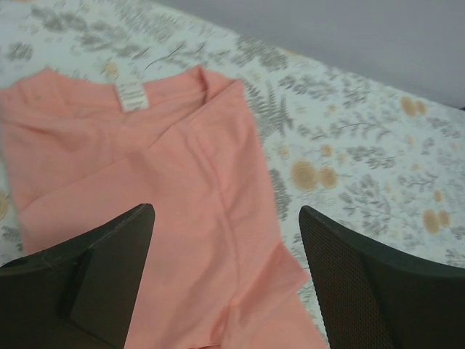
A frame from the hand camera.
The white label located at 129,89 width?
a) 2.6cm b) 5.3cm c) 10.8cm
a

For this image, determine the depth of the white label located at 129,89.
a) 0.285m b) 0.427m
a

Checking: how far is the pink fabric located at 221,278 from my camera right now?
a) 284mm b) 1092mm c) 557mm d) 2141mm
a

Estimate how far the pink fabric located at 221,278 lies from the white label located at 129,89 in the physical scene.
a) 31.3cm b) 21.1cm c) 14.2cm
b

